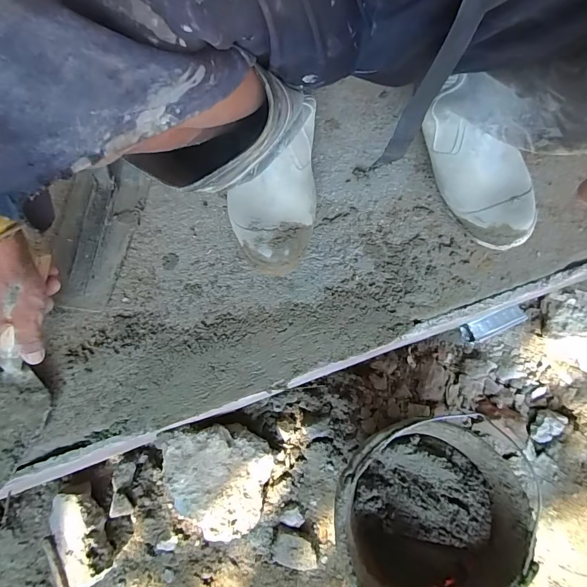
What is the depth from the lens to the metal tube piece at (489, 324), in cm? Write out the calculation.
Edges: (462, 337), (524, 312)
Real size parallel to the image plane: about 11.5 cm
Size in the image = sqrt((524 - 462)^2 + (337 - 312)^2) = 67 px
Focal length: about 370 px
Distance from the camera = focal length * real size / size in the image = 370 * 11.5 / 67 = 63.5 cm
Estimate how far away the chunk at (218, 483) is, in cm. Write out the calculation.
Edges: (218, 425), (218, 542)
Real size parallel to the image plane: about 17.2 cm
Size in the image = 542 - 425 = 117 px
Distance from the camera = focal length * real size / size in the image = 370 * 17.2 / 117 = 54.4 cm
